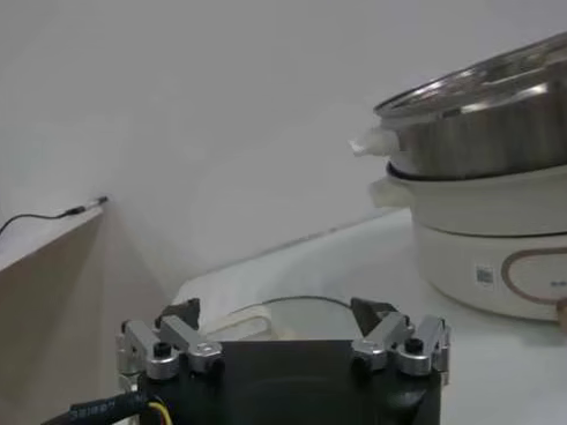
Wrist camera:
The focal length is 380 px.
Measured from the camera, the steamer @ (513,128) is 29.4 centimetres away.
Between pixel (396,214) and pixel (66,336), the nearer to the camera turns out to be pixel (396,214).
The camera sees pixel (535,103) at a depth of 28.1 centimetres.
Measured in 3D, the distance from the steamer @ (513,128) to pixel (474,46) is 45.7 centimetres.
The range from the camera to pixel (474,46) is 66.5 centimetres.
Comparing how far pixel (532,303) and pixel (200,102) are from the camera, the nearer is pixel (532,303).
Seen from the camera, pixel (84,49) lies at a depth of 68.0 centimetres.
